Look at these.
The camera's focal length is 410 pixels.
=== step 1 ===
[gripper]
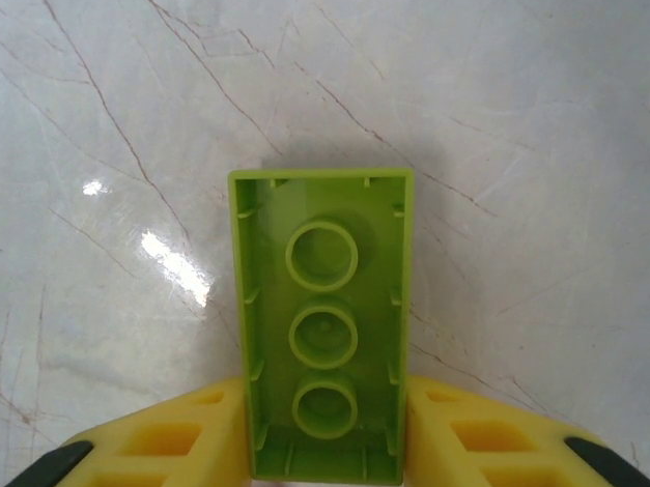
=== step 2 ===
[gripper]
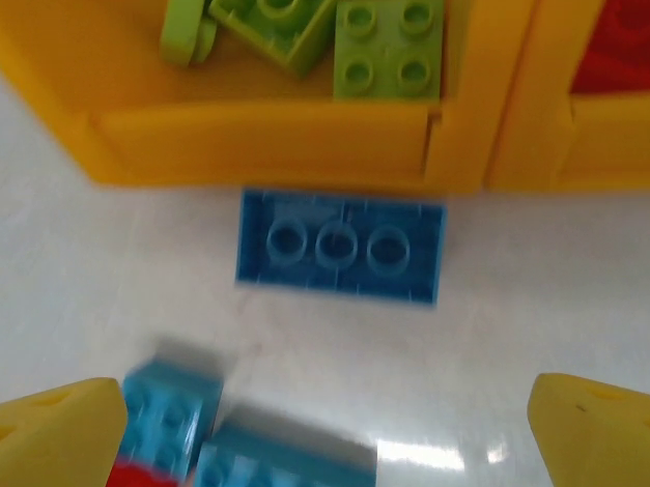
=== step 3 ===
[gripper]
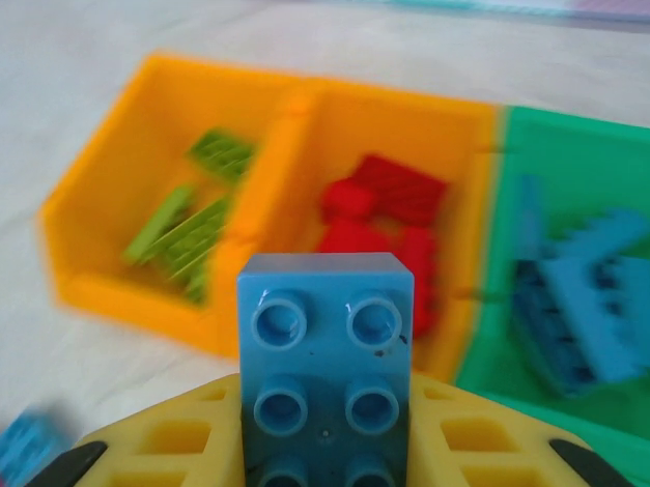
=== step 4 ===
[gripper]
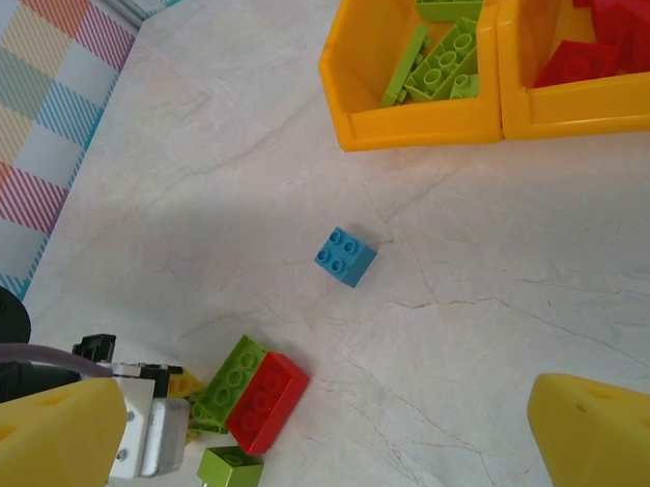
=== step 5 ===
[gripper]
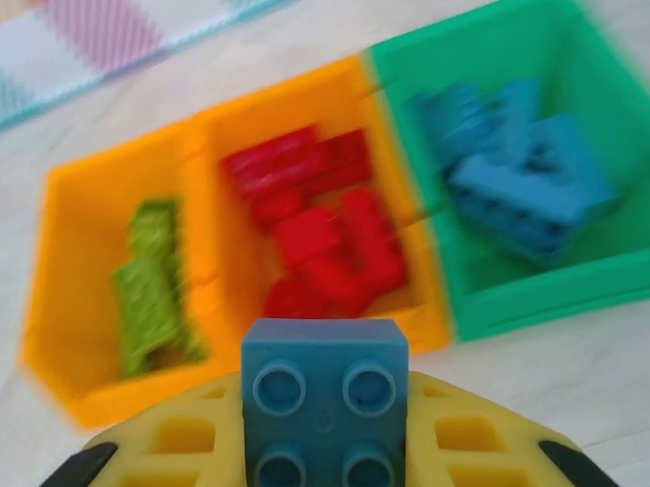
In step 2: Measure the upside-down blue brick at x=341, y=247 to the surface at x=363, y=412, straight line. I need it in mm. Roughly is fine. 68
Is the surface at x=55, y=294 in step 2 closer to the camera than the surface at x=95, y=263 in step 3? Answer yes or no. Yes
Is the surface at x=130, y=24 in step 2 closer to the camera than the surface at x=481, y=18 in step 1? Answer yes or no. No
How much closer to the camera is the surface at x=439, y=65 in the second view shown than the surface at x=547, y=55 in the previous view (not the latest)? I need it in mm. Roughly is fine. 147
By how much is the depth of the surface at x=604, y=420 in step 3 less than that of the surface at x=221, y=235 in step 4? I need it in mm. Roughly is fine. 179
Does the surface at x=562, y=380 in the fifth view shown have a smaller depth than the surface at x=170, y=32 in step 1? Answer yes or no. No
